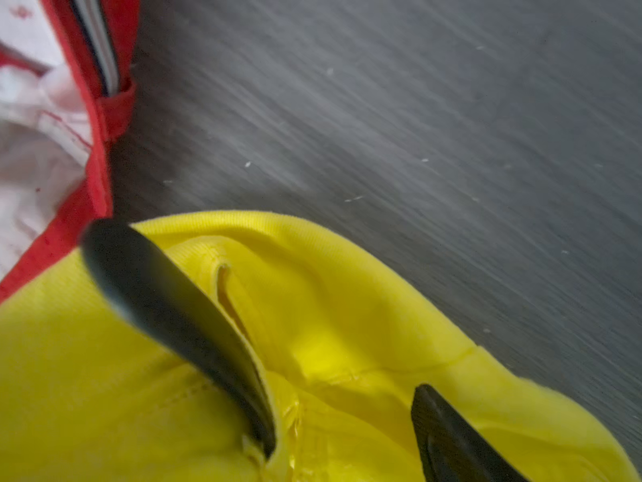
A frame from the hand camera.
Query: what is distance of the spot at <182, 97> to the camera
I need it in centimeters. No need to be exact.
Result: 13 cm
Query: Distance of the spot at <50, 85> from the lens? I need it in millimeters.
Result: 101 mm
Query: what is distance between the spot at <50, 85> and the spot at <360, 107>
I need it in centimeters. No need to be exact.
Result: 13 cm
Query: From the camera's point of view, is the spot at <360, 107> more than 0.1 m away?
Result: yes
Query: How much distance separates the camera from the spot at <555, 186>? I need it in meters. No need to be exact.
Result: 0.14 m
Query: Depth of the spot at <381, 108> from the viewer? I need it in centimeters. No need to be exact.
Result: 14 cm
